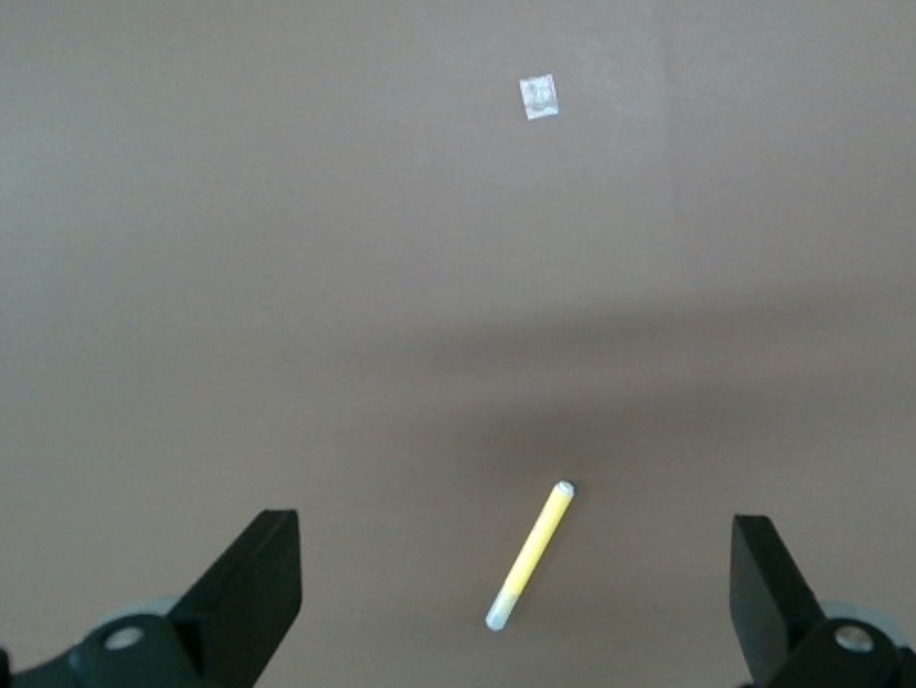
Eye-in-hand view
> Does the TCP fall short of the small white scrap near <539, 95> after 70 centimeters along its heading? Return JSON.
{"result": false}
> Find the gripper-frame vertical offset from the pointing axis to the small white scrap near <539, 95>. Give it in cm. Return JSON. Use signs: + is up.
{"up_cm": 14.5}
